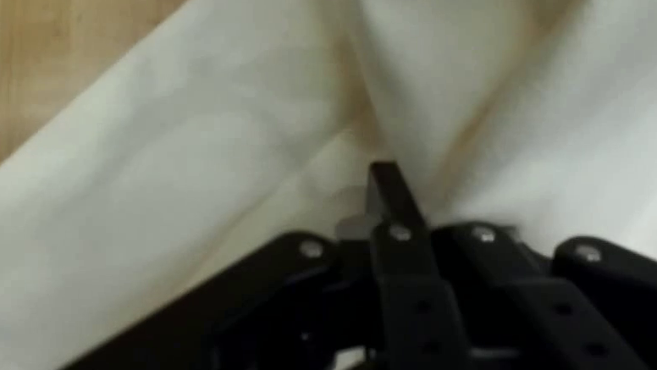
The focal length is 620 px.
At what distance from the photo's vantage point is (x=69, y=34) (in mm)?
224

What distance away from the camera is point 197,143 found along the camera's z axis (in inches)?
7.34

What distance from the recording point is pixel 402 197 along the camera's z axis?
0.15 metres

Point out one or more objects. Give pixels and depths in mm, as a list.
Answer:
- cloth [135,163]: 185 mm

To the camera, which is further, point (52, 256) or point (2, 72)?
point (2, 72)

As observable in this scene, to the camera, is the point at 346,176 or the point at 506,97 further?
the point at 346,176

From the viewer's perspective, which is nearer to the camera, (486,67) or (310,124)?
(486,67)

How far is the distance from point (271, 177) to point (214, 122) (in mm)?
24

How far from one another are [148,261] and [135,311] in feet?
0.05

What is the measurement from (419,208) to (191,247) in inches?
3.03

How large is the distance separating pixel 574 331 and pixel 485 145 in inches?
2.06

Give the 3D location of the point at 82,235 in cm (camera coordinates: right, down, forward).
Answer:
(-7.4, 1.5, 18.4)

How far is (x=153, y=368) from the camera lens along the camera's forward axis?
0.290ft

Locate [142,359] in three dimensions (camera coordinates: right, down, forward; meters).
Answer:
(-0.027, 0.025, 0.090)

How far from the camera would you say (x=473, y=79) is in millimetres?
142

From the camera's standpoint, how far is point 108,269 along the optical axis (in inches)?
7.31

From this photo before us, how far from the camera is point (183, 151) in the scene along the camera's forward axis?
0.611 feet

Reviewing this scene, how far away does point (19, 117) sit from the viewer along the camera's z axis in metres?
0.22
